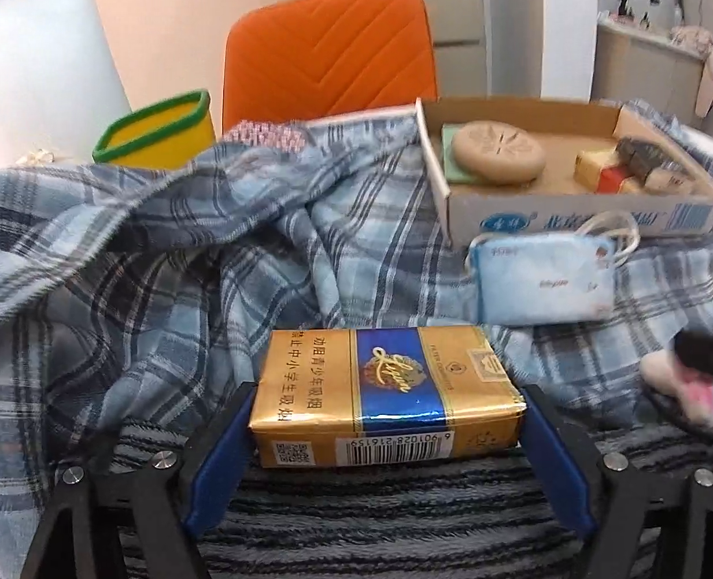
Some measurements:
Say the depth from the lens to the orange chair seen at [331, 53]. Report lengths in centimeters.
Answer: Roughly 44.3 cm.
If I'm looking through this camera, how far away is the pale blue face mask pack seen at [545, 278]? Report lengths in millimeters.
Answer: I'd say 156 mm.
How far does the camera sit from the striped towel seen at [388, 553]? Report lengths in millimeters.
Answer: About 84 mm.
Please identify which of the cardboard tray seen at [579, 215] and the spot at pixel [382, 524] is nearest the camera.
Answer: The spot at pixel [382, 524] is closest.
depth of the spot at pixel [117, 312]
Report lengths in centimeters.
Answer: Its depth is about 15.7 cm.
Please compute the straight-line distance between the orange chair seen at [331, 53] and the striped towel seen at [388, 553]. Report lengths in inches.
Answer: They're about 22.1 in apart.
